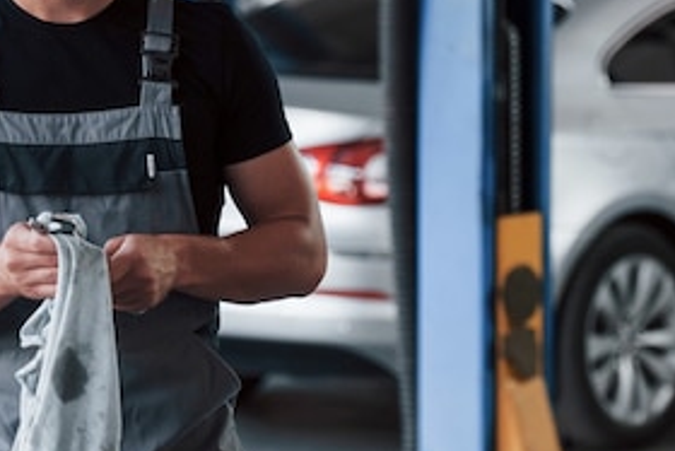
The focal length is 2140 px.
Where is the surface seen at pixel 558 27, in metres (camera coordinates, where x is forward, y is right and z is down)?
(6.50, 0.67, -0.60)

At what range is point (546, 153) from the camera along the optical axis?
17.0ft

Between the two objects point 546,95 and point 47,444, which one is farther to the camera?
point 546,95

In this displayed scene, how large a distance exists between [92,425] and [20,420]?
12cm

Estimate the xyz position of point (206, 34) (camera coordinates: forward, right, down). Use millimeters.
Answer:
(2444, -150, -218)

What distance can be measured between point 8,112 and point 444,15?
8.96ft

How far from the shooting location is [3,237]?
2319mm

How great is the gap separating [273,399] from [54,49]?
5171mm

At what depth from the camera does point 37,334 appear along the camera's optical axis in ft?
7.52

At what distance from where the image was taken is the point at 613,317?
6.35 m

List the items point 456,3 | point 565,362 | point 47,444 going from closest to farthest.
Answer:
point 47,444 → point 456,3 → point 565,362

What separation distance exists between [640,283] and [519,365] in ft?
4.57

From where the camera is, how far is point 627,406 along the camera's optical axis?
645 centimetres

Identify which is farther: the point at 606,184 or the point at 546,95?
the point at 606,184

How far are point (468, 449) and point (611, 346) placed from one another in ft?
4.52

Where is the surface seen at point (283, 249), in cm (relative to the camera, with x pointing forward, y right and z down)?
(245, -6, 3)

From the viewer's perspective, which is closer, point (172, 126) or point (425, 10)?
point (172, 126)

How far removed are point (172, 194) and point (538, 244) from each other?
2.84m

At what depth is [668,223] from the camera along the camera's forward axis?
21.4 ft

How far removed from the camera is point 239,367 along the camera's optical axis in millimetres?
6408

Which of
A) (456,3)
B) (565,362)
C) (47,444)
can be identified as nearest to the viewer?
(47,444)

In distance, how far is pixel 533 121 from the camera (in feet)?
16.9

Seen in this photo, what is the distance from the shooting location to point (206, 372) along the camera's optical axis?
8.02ft
